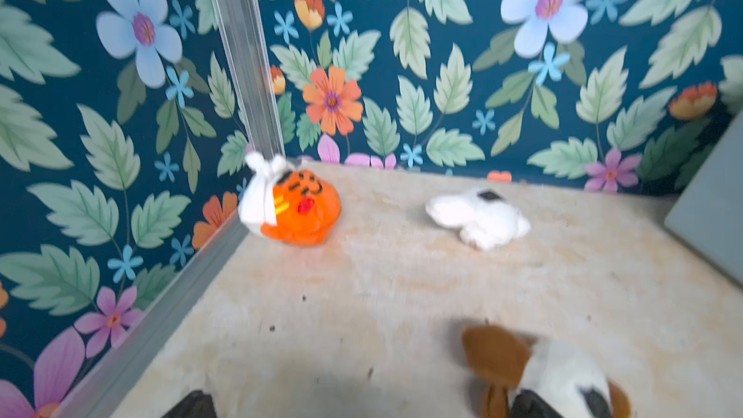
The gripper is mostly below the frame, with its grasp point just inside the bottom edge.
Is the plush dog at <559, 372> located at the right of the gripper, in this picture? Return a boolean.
true
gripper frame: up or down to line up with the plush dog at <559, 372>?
The gripper should go down.
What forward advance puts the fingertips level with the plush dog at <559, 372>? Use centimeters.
Still 6.4 cm.
